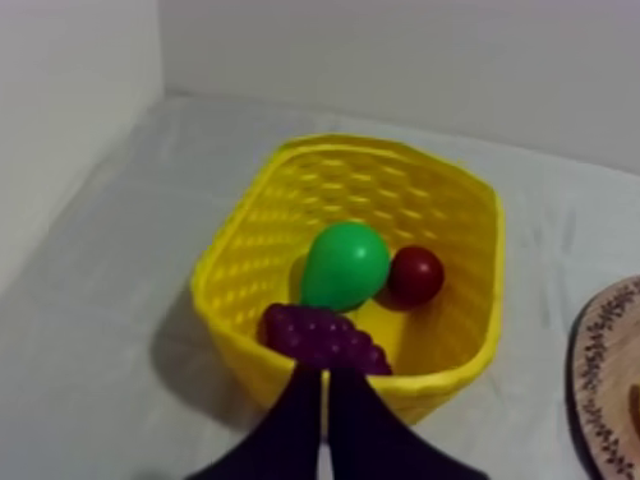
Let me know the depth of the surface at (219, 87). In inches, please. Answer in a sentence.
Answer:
The z-distance from the camera to the surface at (219, 87) is 26.8 in.
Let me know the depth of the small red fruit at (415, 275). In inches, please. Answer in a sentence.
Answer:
The z-distance from the camera to the small red fruit at (415, 275) is 16.0 in.
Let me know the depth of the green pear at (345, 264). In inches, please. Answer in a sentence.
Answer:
The z-distance from the camera to the green pear at (345, 264) is 15.7 in.
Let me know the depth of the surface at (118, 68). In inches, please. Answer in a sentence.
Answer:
The z-distance from the camera to the surface at (118, 68) is 22.0 in.
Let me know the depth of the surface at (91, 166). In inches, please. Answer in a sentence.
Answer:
The z-distance from the camera to the surface at (91, 166) is 21.6 in.
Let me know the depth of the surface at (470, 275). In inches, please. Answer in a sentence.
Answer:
The z-distance from the camera to the surface at (470, 275) is 14.8 in.
